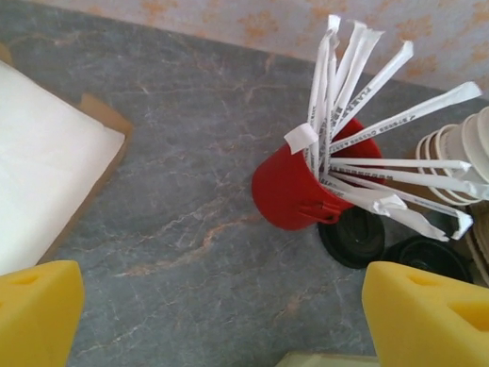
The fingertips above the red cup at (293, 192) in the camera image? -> No
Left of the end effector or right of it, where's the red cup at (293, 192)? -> Right
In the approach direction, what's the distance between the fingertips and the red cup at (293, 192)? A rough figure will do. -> Approximately 24 cm
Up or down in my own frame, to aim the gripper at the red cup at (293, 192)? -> Down
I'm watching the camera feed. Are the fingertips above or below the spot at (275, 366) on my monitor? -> Above
